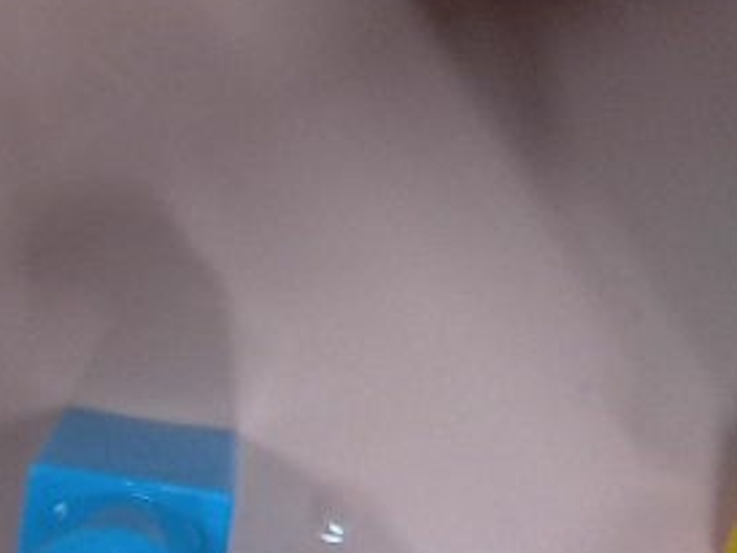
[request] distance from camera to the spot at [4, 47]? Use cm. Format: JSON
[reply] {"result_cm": 21.8}
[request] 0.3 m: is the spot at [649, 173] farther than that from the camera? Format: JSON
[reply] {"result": false}
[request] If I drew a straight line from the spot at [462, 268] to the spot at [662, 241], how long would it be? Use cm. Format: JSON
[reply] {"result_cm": 3.7}
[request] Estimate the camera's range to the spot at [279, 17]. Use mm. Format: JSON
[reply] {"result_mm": 222}
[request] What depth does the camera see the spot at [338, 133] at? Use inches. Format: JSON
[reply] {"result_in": 8.9}
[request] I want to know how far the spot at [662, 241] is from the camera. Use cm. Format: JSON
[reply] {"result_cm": 23.5}
